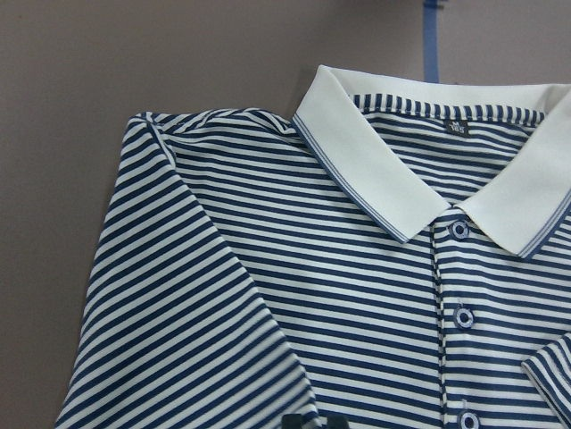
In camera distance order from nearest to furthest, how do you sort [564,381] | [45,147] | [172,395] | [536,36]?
[172,395] → [564,381] → [45,147] → [536,36]

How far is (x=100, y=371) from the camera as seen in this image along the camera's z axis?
0.635 ft

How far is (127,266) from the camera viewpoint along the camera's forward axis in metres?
0.210

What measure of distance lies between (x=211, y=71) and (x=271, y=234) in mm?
117

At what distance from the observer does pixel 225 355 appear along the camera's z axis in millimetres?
196

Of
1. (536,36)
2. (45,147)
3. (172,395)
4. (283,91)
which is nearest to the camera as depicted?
(172,395)

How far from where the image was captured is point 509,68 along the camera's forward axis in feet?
0.957

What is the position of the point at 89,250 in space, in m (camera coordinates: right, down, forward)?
(-0.104, 0.018, 0.221)

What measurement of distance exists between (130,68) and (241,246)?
13.9cm

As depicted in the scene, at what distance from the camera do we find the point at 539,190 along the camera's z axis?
24.4 centimetres

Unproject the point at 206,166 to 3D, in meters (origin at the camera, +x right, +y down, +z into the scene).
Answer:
(-0.046, -0.029, 0.240)

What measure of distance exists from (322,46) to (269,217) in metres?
0.131

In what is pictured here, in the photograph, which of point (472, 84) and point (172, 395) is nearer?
point (172, 395)

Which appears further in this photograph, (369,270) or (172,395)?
(369,270)

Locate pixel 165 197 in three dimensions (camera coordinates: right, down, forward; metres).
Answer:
(-0.064, -0.011, 0.222)

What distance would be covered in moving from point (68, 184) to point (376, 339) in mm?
188

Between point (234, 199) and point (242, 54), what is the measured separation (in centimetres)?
10.5

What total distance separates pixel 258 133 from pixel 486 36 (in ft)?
0.618

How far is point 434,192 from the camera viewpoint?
0.796ft

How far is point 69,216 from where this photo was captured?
0.226 metres

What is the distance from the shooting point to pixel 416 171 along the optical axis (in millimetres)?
254

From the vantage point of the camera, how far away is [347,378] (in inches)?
8.07

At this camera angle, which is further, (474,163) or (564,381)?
(474,163)
